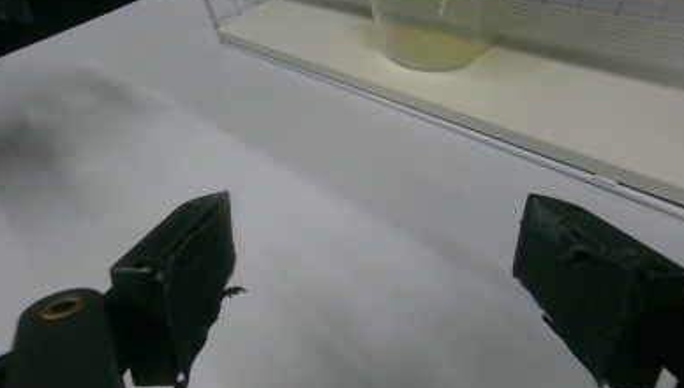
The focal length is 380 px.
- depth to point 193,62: 34.7 cm
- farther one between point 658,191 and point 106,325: Point 658,191
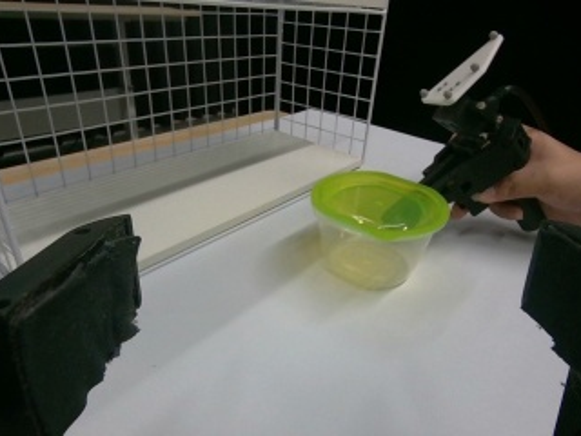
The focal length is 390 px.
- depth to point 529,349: 25.8 cm
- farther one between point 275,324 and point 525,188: Point 525,188
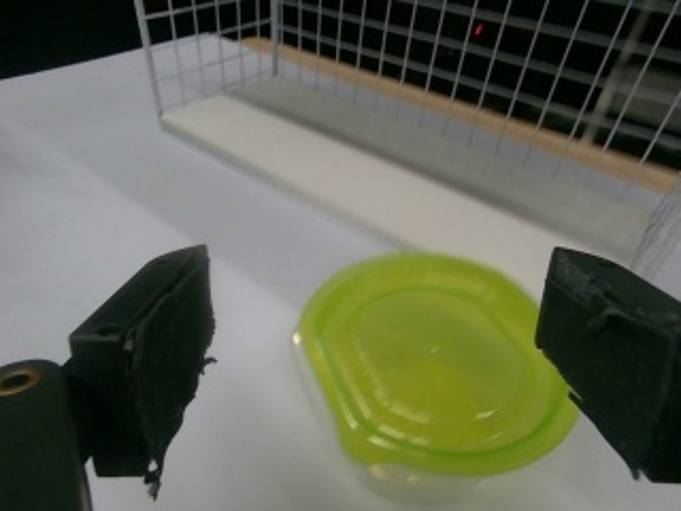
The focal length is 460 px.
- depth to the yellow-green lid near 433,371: 17.4 cm
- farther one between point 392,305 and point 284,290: Point 284,290
